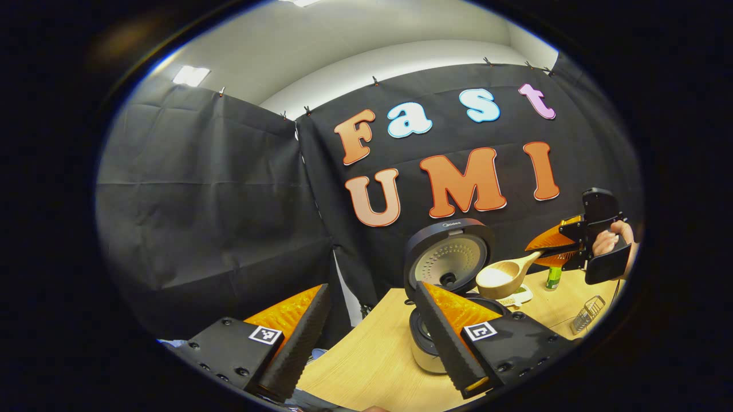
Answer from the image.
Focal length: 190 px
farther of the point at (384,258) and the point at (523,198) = the point at (384,258)
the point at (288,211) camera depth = 95 cm
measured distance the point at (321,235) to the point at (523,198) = 113 cm
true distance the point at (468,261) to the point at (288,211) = 89 cm
